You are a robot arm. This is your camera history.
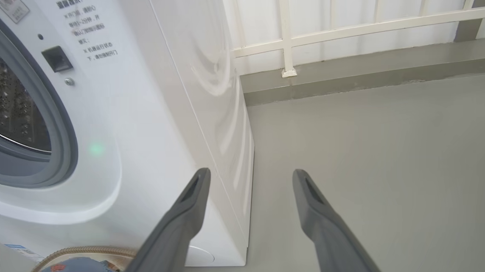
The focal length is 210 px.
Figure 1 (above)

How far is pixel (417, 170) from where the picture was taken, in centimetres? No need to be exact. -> 50 cm or so.
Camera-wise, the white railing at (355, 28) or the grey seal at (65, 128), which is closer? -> The grey seal.
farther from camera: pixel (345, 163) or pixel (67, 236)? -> That's pixel (345, 163).
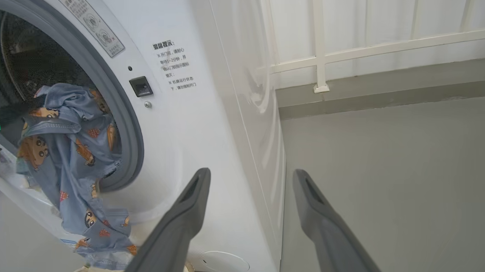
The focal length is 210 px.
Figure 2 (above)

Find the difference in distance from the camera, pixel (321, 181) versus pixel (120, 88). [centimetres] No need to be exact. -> I'd say 38 cm.
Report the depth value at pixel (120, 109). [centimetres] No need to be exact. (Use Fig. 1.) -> 19 cm.
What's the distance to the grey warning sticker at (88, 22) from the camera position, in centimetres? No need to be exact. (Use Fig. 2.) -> The depth is 21 cm.
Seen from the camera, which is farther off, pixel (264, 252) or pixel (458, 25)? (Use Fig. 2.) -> Farther: pixel (458, 25)
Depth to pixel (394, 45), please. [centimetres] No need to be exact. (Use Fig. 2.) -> Close to 80 cm.
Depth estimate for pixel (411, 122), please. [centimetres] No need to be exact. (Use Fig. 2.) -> Around 73 cm.
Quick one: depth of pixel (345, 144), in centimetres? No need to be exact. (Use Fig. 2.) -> Pixel (345, 144) sits about 73 cm away.
